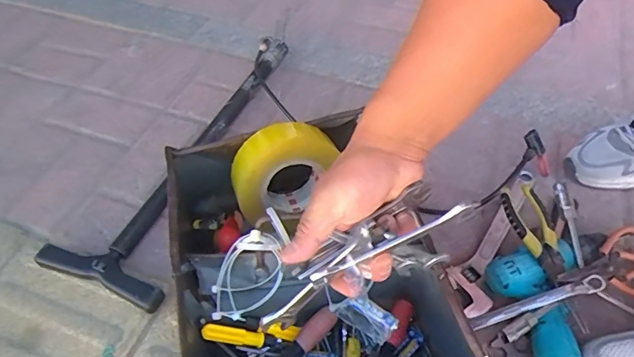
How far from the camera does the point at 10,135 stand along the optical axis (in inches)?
31.66

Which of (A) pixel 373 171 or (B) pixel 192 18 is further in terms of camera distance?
(B) pixel 192 18

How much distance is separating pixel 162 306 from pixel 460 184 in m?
0.497

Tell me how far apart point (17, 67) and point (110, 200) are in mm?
440

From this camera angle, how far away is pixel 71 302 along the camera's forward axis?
0.615 meters

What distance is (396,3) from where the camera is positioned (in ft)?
3.493

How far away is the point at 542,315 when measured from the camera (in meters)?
0.557

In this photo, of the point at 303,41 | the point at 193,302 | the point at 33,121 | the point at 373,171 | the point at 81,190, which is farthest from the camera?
the point at 303,41

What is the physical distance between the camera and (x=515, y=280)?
1.899 ft

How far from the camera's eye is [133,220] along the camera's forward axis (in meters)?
0.670

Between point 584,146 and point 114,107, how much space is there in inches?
32.48

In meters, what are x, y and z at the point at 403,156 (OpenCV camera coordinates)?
(0.069, -0.018, 0.368)

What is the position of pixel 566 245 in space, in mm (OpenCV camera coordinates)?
(324, 87, 597)

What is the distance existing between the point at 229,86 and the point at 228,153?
1.101 feet

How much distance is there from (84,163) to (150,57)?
0.934 feet

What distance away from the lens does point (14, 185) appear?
2.439ft

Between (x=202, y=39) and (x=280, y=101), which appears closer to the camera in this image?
(x=280, y=101)

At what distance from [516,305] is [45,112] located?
84.2 centimetres

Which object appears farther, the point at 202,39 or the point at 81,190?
the point at 202,39

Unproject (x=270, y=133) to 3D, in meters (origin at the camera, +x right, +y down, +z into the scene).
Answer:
(-0.058, -0.055, 0.567)

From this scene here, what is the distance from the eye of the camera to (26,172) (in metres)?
0.762

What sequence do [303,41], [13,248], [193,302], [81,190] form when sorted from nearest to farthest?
[193,302], [13,248], [81,190], [303,41]

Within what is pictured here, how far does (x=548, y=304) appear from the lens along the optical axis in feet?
1.820
